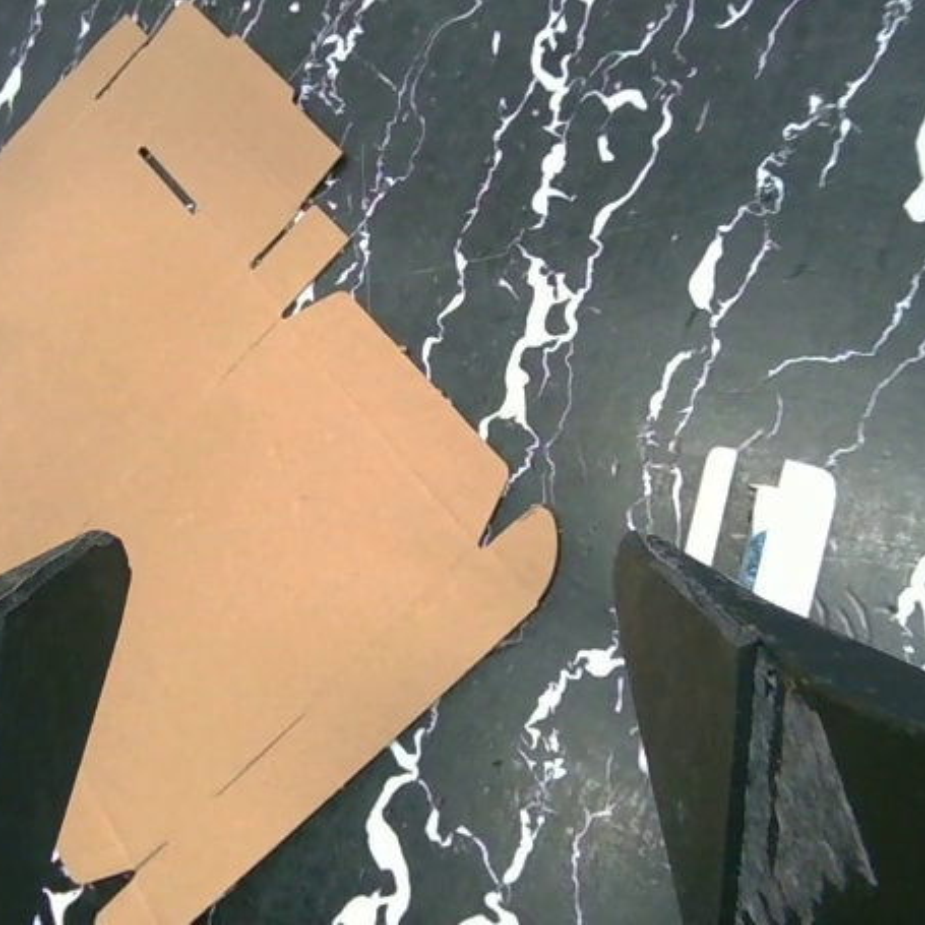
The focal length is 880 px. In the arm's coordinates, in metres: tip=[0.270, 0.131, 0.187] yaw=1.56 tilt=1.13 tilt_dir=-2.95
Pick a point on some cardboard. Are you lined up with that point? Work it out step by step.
Cardboard: pixel (76, 385)
Going straight down, the gripper lands at: (578, 593)
Error right in the picture ≈ -0.224 m
Error up in the picture ≈ 0.101 m
Picture right, in the arm's axes = (cos(yaw), sin(yaw)) = (cos(1.56), sin(1.56)) = (0.011, 1.000)
Picture up, in the arm's axes = (-sin(yaw), cos(yaw)) = (-1.000, 0.011)
Move = error right · picture right + error up · picture up = -0.224 · (0.011, 1.000) + 0.101 · (-1.000, 0.011) = (-0.103, -0.223) m
Goal = tip + move = (0.270, 0.131) + (-0.103, -0.223) = (0.167, -0.092) m
Length of the move = √((-0.103)² + (-0.223)²) = 0.246 m
Lined up (within 0.02 m)? 0.246 ≥ 0.02, so no
